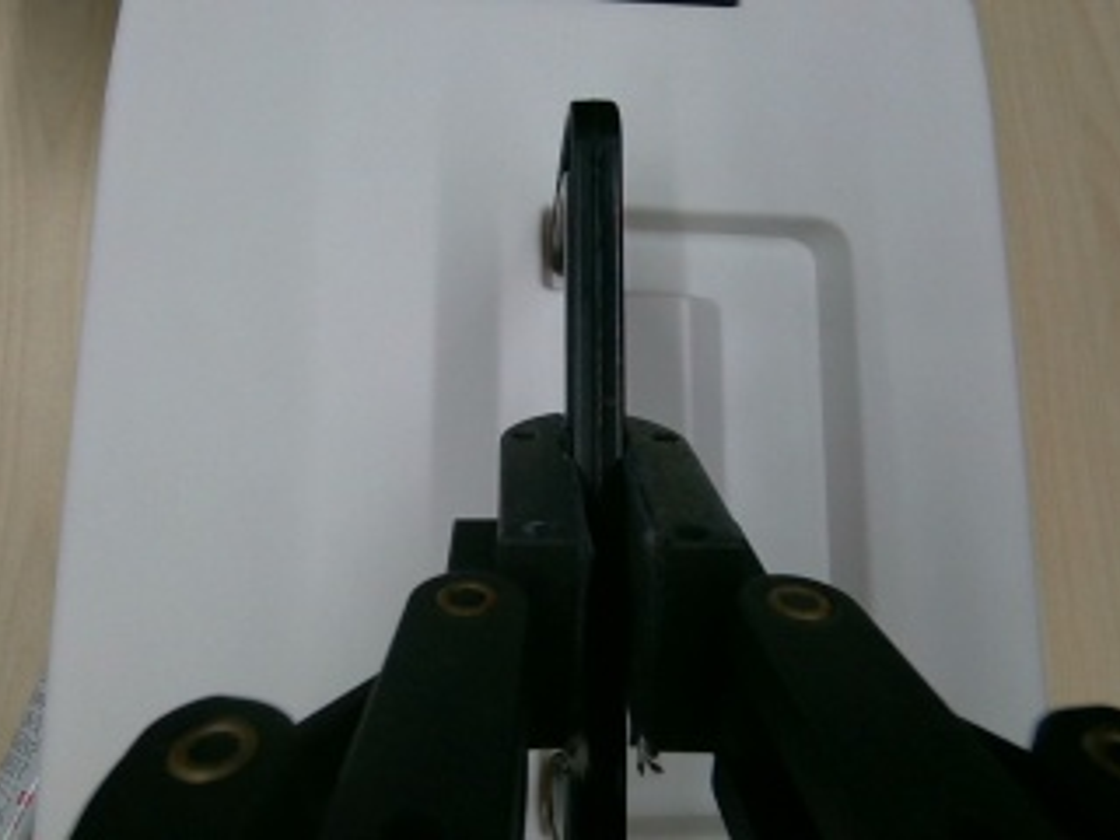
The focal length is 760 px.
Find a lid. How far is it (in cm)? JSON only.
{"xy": [295, 351], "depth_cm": 11.6}
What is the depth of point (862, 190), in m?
0.15
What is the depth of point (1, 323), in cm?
27.7
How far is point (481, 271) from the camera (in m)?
0.12
